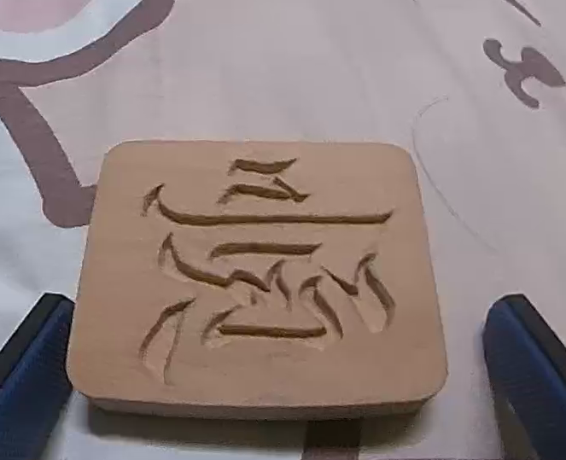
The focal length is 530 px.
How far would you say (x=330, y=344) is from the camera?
10.0 centimetres

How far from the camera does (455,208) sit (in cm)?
13.8

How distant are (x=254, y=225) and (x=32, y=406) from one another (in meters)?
0.059

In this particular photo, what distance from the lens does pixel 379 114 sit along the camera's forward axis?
0.507ft

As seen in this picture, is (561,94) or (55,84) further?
(561,94)

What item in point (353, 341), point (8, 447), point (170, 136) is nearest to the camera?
point (8, 447)

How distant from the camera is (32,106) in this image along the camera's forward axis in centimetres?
14.1

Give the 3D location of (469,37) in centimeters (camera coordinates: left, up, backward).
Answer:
(-7.4, 7.3, -18.7)

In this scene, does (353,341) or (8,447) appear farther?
(353,341)

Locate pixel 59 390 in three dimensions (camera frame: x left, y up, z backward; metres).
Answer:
(0.046, -0.034, -0.098)

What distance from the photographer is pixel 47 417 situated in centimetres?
9.2

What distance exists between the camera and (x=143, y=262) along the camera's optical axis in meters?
0.105

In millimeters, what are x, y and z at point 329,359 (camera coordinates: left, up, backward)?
(-9, -25, -98)

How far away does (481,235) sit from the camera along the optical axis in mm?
134

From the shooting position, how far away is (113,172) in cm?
11.6

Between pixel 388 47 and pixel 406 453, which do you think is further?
pixel 388 47

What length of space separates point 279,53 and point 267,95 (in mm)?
21

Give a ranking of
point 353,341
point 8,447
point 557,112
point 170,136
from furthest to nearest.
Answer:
point 557,112
point 170,136
point 353,341
point 8,447

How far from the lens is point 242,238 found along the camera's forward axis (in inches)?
4.31

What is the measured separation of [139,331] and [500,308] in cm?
7.6

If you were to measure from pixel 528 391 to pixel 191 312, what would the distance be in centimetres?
6.8

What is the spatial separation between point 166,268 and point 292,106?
0.229 ft

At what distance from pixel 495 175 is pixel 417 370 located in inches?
2.97
